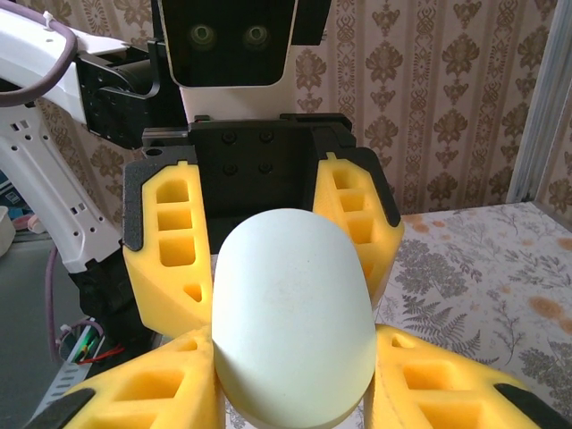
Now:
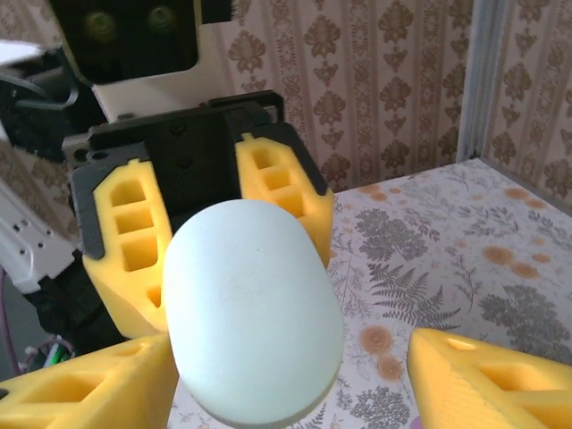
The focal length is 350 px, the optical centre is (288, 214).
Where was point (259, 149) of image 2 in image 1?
[340, 170]
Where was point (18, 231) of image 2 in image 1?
[75, 213]
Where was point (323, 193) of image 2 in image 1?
[396, 225]
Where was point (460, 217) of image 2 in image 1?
[506, 261]
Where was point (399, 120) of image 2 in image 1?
[450, 152]
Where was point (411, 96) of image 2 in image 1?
[467, 130]
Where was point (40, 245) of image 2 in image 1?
[92, 229]
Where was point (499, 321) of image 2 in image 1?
[541, 379]
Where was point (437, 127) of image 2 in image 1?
[490, 164]
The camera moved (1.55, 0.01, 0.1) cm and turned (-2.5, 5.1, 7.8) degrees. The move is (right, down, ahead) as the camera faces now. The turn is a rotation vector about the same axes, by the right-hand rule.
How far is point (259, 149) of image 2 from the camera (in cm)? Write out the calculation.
Same point in image 1: (340, 170)
Lens distortion: small
Without the rotation = (340, 170) rotated by (2.5, -5.1, -7.8) degrees = (301, 150)
Disparity in x = 301 - 259 = 42 px
Pixels from centre = 301 - 288 = 13 px
Depth = (focal length · move right - pixels from centre · move ahead) / disparity = (350 · 1.55 - 13 · 0.1) / 42 = (542.5 - 1.3) / 42 = 541.2 / 42 = 12.9 cm
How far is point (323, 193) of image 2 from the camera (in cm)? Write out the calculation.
Same point in image 1: (396, 225)
Lens distortion: small
Without the rotation = (396, 225) rotated by (2.5, -5.1, -7.8) degrees = (362, 197)
Disparity in x = 362 - 323 = 39 px
Pixels from centre = 362 - 288 = 74 px
Depth = (focal length · move right - pixels from centre · move ahead) / disparity = (350 · 1.55 - 74 · 0.1) / 39 = (542.5 - 7.4) / 39 = 535.1 / 39 = 13.7 cm
